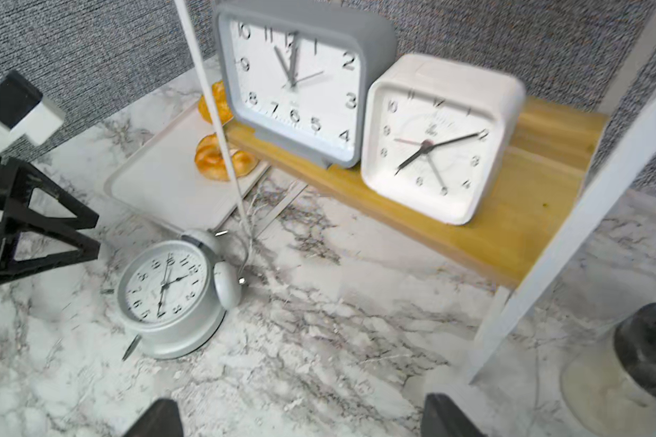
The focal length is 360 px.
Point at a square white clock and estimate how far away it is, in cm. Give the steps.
Pixel: (442, 106)
Edge pixels: (367, 108), (500, 157)
Apparent span = sqrt((500 - 367)^2 + (157 - 108)^2) = 142 px
True span: about 8.6 cm
Distance from the camera = focal length * true span / apparent span = 360 * 8.6 / 142 = 21.8 cm
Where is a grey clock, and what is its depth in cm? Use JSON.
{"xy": [305, 53], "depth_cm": 26.3}
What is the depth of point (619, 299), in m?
0.378
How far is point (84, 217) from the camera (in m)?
0.362
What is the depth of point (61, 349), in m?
0.400
